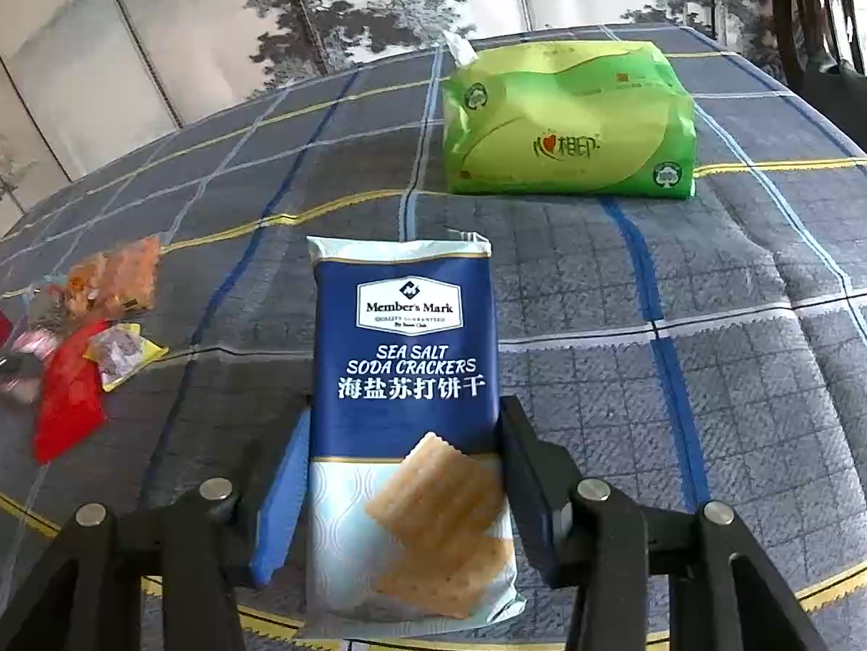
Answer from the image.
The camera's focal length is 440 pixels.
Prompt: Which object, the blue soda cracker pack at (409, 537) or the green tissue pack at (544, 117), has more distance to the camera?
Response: The green tissue pack

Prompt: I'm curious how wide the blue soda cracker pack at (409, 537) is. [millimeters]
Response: 45 mm

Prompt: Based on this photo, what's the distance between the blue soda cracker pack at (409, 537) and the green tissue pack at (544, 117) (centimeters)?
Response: 18.0 cm

